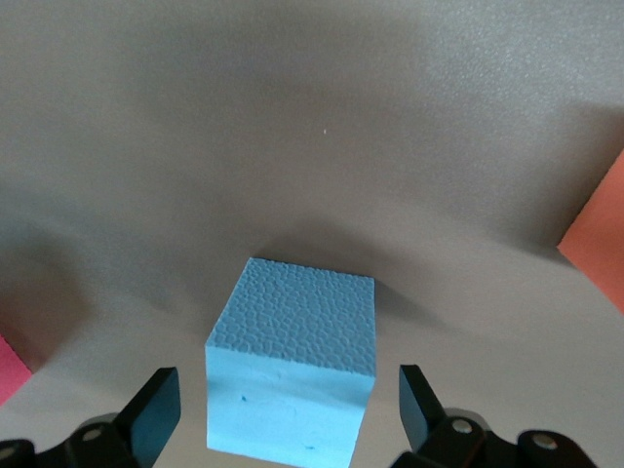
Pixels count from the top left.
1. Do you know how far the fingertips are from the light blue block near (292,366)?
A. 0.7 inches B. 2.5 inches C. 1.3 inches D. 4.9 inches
C
